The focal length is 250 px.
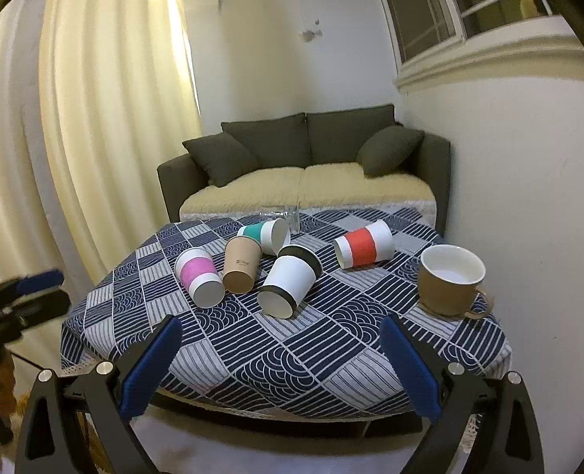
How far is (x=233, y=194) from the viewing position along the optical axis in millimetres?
1058

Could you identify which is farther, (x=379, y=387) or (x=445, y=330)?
(x=445, y=330)

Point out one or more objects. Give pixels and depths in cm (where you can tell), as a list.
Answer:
- white wall (521, 185)
- clear glass (281, 212)
- brown mug (450, 281)
- blue patterned tablecloth (282, 364): 25.3 cm
- teal-banded cup (267, 234): 45.2 cm
- red-banded cup (364, 243): 39.2 cm

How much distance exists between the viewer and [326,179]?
1.084 meters

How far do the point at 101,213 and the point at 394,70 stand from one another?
6.079ft

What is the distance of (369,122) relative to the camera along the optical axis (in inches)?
48.63

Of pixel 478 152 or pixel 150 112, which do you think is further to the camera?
pixel 150 112

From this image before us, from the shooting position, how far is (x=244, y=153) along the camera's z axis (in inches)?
51.83

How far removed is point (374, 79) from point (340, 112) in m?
0.378

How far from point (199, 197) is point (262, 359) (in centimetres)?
98.0

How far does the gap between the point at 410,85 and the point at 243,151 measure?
1.053m

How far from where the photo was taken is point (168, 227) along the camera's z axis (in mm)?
729

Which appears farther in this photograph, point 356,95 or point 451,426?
point 356,95

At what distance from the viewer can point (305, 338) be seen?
28.7 cm

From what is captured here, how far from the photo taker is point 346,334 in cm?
28.6

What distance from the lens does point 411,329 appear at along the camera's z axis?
10.71 inches

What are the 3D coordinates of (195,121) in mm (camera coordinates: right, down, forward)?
(-710, -876, 1588)

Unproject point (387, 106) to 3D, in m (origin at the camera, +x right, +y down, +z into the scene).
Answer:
(0.561, -0.766, 1.204)
